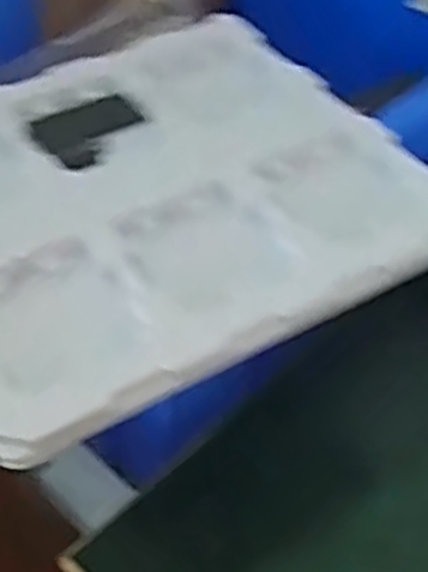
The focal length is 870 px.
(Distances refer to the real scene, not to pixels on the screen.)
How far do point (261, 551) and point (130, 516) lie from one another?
90 millimetres

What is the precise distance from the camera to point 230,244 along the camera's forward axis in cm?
50.9

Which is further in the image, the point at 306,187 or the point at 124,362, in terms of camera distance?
the point at 306,187

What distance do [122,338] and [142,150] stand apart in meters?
0.16

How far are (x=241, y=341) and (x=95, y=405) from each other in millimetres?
83

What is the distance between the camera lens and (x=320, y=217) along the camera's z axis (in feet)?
1.72

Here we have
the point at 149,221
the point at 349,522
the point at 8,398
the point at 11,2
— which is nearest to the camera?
the point at 8,398

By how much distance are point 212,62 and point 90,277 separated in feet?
0.78

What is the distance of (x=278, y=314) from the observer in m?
0.46

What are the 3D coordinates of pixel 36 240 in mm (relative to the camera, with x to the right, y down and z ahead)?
(-102, -26, 495)

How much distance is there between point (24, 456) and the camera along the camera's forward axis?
0.40 m

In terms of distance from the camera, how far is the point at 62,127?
1.903ft

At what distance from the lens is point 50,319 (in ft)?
1.51

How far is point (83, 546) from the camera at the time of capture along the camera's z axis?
0.55 metres

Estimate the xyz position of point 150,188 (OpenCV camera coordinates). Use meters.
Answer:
(-0.040, -0.060, 0.536)

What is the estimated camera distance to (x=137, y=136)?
22.94 inches

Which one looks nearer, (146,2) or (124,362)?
(124,362)

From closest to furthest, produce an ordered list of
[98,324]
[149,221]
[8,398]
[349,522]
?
[8,398] → [98,324] → [149,221] → [349,522]

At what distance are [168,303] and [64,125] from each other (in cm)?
17.3

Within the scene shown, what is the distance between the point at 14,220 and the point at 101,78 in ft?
0.52

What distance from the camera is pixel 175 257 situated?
19.81 inches

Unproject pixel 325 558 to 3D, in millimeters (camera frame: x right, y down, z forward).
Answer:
(73, 179, 570)

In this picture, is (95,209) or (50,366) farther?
(95,209)
